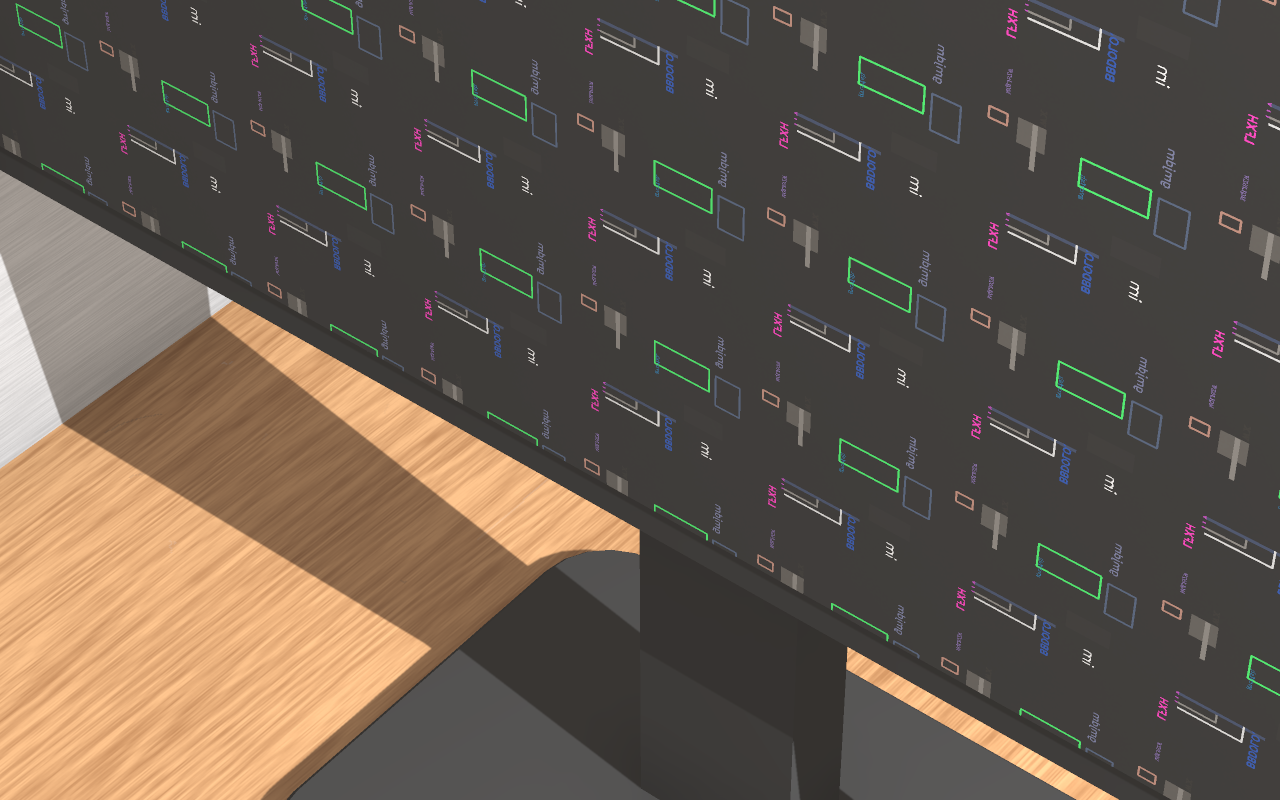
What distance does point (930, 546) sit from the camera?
0.83m

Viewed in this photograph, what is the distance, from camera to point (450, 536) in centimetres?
109.5

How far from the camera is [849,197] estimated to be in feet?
2.56

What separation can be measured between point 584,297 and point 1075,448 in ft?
0.50

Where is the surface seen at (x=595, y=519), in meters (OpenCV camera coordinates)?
(-0.015, 0.040, 1.101)

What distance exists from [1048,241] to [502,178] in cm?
17.5

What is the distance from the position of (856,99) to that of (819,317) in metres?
0.07

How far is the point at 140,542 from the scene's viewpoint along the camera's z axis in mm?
1094

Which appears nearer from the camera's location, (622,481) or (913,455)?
(913,455)

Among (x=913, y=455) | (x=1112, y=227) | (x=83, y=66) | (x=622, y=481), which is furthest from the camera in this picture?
(x=83, y=66)

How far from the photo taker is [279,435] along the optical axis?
1.13 m

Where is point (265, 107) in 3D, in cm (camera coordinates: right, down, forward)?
(-10.3, -8.0, 91.4)

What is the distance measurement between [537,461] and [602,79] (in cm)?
14.7

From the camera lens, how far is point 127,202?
0.99 m

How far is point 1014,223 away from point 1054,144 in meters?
0.03

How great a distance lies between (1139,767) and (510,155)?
0.728 feet

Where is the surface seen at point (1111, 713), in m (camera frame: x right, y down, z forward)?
(0.116, 0.077, 0.821)

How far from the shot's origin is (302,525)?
1.10 m

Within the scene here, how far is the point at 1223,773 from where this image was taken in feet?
2.64

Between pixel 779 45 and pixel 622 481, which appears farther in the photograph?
pixel 622 481

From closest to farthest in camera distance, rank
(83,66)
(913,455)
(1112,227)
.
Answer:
1. (1112,227)
2. (913,455)
3. (83,66)

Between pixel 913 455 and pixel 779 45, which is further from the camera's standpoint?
pixel 913 455

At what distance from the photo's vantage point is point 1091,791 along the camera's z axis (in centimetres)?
101.4
